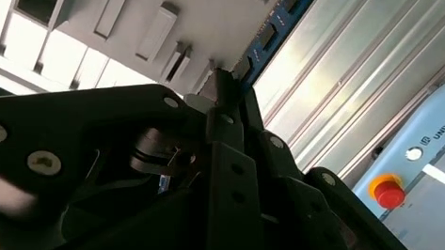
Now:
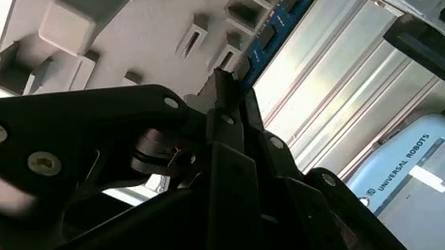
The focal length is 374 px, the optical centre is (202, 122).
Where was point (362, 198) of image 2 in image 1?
[415, 149]
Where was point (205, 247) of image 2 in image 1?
on the gripper
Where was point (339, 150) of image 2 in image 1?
[387, 98]
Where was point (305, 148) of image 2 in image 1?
[352, 94]
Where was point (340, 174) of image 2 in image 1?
[387, 126]
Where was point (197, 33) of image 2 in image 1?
out of view
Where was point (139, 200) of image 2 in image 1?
hidden
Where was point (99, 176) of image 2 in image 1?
on the gripper
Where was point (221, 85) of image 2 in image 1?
on the gripper
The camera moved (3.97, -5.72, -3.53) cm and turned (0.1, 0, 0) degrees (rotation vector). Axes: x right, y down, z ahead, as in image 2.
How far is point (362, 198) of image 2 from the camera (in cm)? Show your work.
In image 1: (415, 149)
Lens distortion: small
Without the rotation = (415, 149) rotated by (-0.1, 0, 0) degrees = (415, 150)
Parallax in x = 415 − 362 = 53 px
Pixels from centre = 415 − 202 = 213 px
Depth = (focal length × move right − pixels from centre × move ahead) / parallax = (374 × 3.97 − 213 × (-3.53)) / 53 = (1484.78 − (-751.89)) / 53 = 2236.67 / 53 = 42.2 cm
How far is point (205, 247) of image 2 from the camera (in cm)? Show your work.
In image 1: it moves with the camera, so can't triangulate
Depth ≈ 7.0 cm
